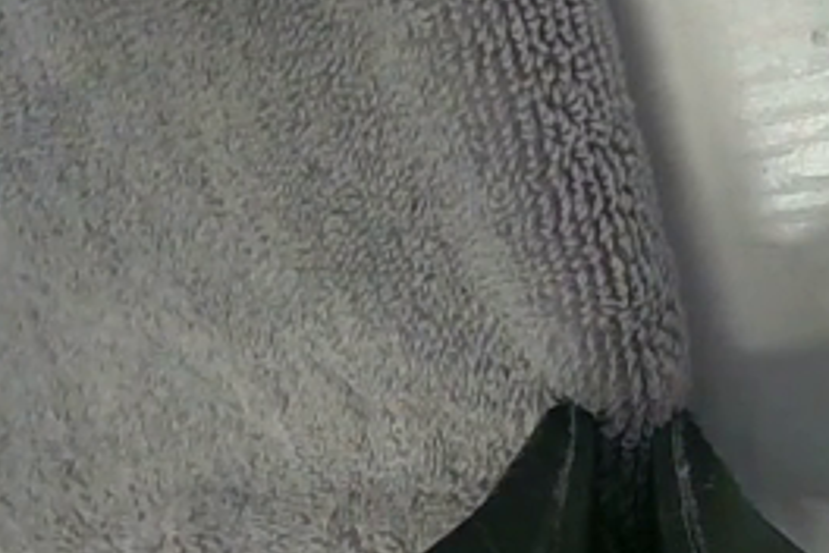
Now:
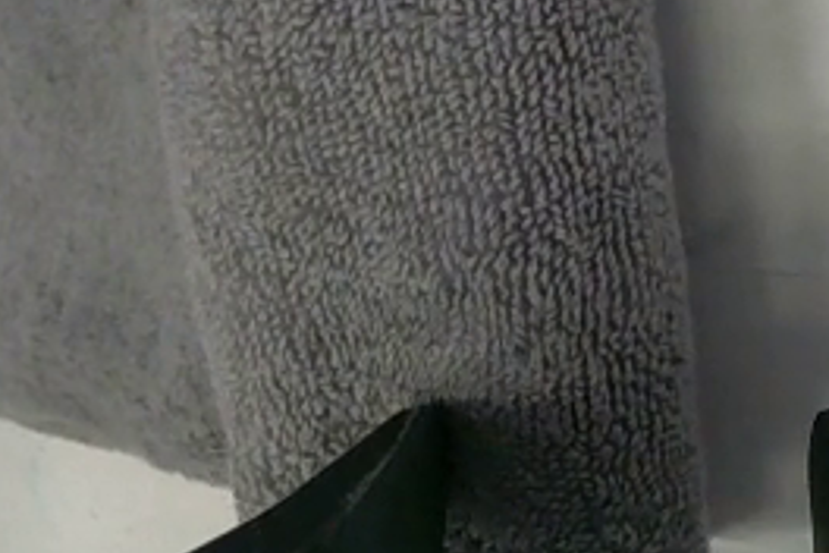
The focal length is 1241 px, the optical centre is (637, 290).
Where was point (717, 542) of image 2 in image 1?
out of view
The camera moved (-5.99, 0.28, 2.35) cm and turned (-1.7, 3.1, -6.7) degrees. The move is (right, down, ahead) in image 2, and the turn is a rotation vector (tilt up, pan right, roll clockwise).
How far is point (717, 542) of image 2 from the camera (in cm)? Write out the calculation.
In image 1: out of view, so can't triangulate
Depth by eye ≈ 18.2 cm
